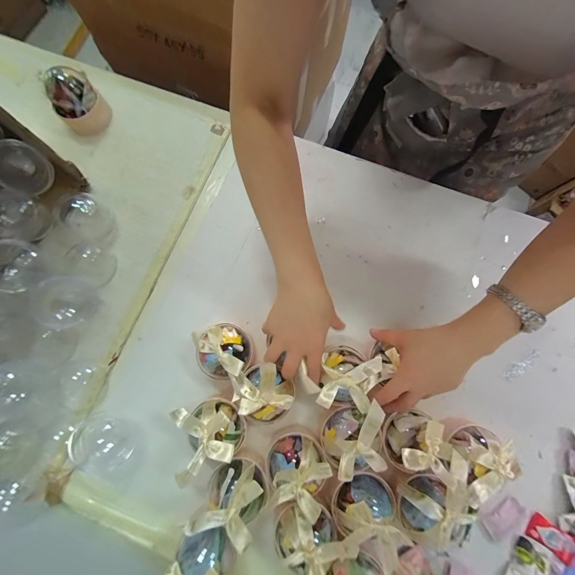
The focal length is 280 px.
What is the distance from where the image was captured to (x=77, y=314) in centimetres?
44.7

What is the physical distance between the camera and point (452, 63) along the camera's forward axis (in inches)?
13.10

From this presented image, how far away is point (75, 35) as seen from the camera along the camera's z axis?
4.908 ft

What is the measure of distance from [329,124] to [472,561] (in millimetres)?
1082

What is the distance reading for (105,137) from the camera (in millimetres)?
543

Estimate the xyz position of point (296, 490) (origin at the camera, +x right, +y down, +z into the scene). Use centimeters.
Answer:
(1.1, 24.7, 34.6)

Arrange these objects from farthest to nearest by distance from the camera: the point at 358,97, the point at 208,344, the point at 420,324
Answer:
the point at 358,97
the point at 420,324
the point at 208,344

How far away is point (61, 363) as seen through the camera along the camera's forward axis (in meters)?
0.450

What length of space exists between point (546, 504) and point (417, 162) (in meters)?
0.604

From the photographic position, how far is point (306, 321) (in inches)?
13.92

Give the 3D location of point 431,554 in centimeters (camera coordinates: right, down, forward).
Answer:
(19.6, 36.4, 38.8)

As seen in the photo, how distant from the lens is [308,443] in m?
0.381

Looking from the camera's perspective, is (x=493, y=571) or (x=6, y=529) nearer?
(x=493, y=571)

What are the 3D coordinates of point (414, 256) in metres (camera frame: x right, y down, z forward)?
(0.227, -0.055, 0.506)

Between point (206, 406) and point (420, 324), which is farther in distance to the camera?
point (420, 324)

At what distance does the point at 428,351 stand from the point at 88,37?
2.265 metres

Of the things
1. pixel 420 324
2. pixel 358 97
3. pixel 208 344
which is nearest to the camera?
pixel 208 344

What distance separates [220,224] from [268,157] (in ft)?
0.703

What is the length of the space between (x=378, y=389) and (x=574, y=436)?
12.61 inches

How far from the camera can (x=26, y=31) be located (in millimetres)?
1528

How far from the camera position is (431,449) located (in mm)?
353

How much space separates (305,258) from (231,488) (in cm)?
30.9

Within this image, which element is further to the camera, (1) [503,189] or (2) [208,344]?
(1) [503,189]
